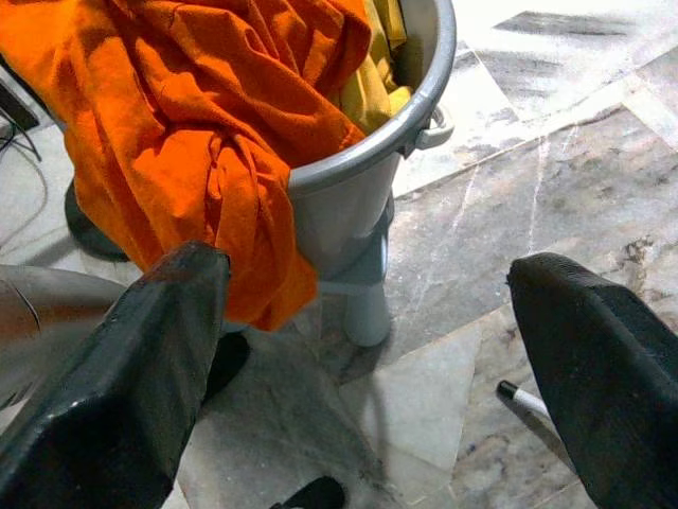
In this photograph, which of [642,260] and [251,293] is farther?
[642,260]

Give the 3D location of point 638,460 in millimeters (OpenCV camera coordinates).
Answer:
(42, 29, 61)

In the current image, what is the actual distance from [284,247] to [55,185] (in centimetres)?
93.0

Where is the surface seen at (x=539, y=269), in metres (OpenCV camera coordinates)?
(0.041, 0.003, 0.088)

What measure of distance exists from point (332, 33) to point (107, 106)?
0.532ft

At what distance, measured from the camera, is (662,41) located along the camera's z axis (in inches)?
39.47

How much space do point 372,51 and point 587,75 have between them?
0.832m

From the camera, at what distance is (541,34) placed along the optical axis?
1026mm

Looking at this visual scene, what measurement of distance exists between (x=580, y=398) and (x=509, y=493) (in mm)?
759

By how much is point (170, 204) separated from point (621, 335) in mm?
240

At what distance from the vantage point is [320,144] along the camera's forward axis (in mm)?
295

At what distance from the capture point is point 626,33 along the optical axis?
3.332 ft

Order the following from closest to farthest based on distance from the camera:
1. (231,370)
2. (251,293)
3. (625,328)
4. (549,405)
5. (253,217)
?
(625,328) < (549,405) < (253,217) < (251,293) < (231,370)

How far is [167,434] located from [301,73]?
293 millimetres

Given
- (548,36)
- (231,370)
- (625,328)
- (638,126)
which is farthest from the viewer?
(548,36)

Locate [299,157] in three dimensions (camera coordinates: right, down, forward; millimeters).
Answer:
(-29, -67, 294)

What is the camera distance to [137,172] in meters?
0.254

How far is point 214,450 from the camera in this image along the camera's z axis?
2.427 feet

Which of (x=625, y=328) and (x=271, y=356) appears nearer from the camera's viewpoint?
(x=625, y=328)

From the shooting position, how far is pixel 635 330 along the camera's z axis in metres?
0.064

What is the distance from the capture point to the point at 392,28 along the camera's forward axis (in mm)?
389

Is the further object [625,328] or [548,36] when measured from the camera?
[548,36]

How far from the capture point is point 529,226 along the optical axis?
85.2 cm
